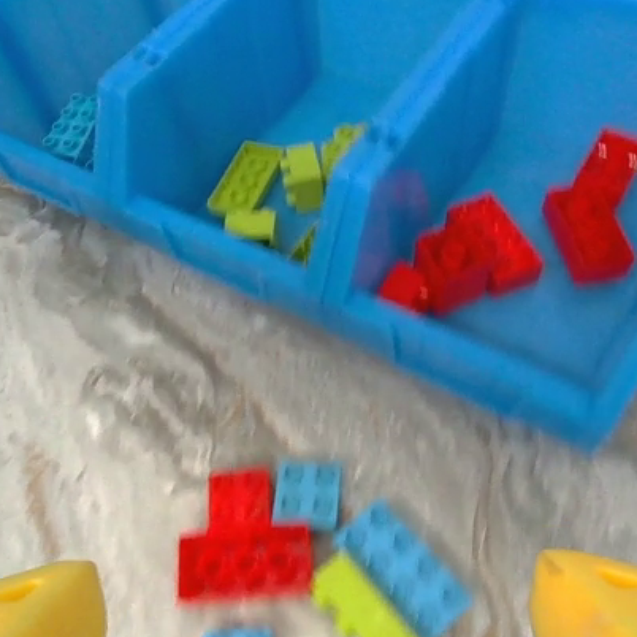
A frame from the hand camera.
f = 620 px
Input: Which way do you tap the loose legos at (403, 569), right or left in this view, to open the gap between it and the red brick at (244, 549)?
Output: right
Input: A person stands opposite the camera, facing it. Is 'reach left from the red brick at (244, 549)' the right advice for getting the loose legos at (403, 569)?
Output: yes
